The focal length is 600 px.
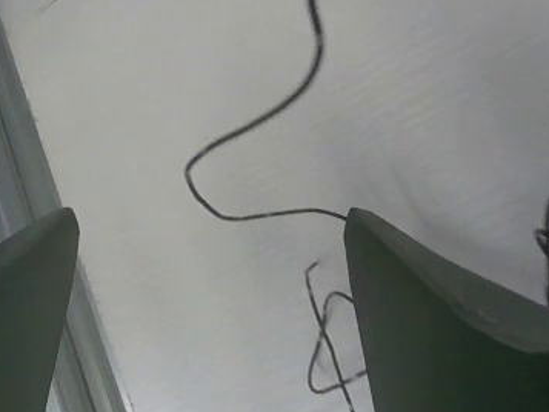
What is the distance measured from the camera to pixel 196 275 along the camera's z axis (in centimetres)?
26.4

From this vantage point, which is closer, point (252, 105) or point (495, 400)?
point (495, 400)

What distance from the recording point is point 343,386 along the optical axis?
0.235m

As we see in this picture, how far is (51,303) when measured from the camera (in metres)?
0.125

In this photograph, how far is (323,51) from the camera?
0.248 meters

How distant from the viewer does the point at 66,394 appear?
0.936 ft

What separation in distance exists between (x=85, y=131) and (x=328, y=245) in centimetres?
13.9

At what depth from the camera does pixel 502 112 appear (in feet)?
0.722

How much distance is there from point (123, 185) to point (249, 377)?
0.348ft

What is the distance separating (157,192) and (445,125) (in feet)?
0.421

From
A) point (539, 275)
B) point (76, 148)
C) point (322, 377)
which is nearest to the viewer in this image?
point (539, 275)

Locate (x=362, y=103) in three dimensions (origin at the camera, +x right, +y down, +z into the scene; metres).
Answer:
(0.034, -0.041, 0.240)

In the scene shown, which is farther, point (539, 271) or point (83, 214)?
point (83, 214)

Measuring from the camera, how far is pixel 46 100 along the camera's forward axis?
1.009ft

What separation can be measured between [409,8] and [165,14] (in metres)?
0.115

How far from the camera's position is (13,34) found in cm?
32.3

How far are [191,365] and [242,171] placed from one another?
86 mm

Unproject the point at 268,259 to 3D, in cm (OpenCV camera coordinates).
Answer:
(-0.3, 2.2, 25.1)

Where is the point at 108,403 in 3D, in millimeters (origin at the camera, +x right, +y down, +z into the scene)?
(-77, 91, 276)

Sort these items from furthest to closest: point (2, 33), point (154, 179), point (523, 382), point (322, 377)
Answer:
1. point (2, 33)
2. point (154, 179)
3. point (322, 377)
4. point (523, 382)

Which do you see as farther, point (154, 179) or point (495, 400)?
point (154, 179)

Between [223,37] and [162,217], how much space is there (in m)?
0.087

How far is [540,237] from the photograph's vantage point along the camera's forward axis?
213 millimetres
